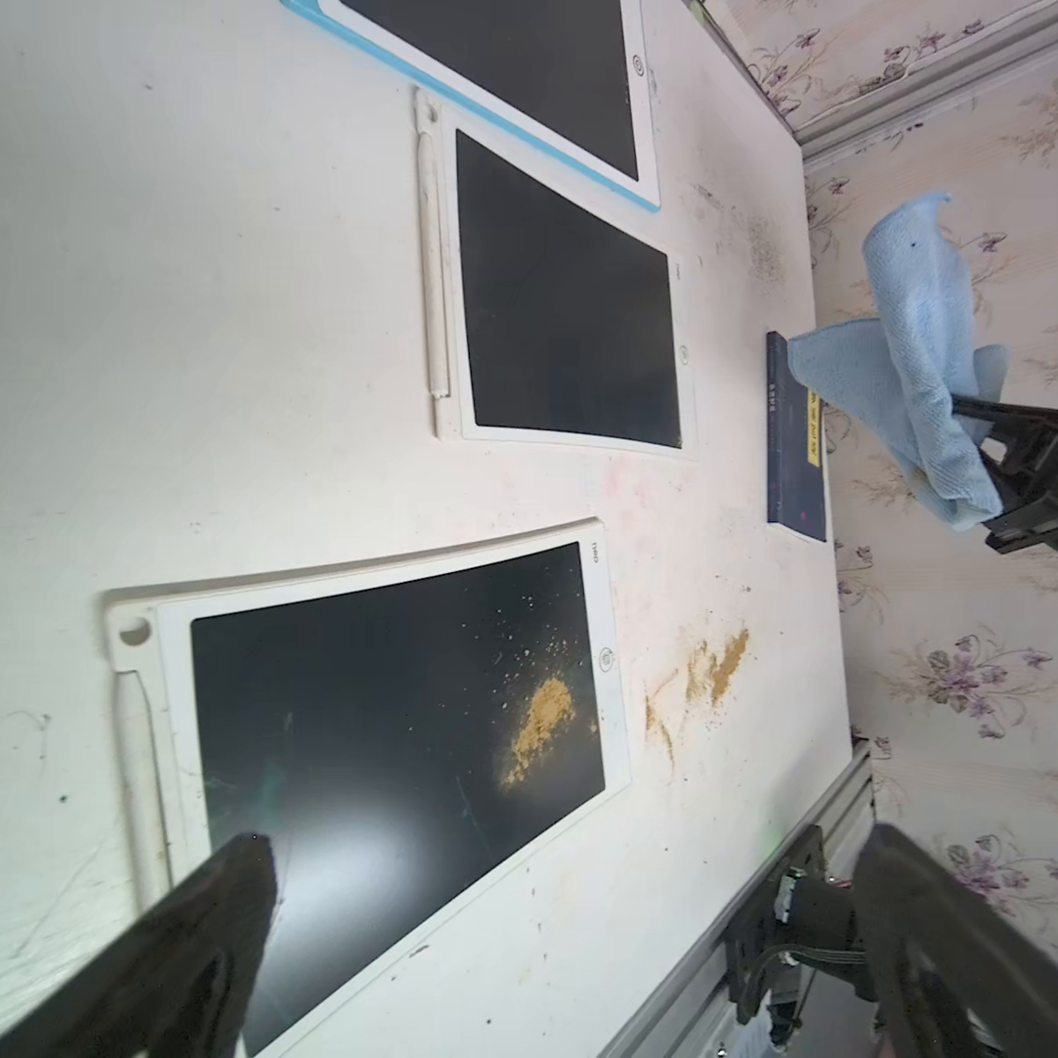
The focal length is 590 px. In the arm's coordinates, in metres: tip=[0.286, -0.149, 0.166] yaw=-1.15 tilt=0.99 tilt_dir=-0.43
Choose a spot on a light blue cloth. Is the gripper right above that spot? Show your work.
Light blue cloth: at (890, 368)
Where the gripper would land: (210, 720)
Error right in the image ≈ 0.359 m
Error up in the image ≈ 0.181 m
Image right, in the arm's axes = (cos(yaw), sin(yaw)) = (cos(-1.15), sin(-1.15)) = (0.408, -0.913)
Image up, in the arm's axes = (-sin(yaw), cos(yaw)) = (0.913, 0.408)
Move = error right * image right + error up * image up = 0.359 * (0.408, -0.913) + 0.181 * (0.913, 0.408) = (0.312, -0.254) m
Target = tip + move = (0.286, -0.149) + (0.312, -0.254) = (0.598, -0.403) m
Length of the move = sqrt(0.312^2 + (-0.254)^2) = 0.402 m
Lined up (within 0.02 m)? 0.402 >= 0.02, so no
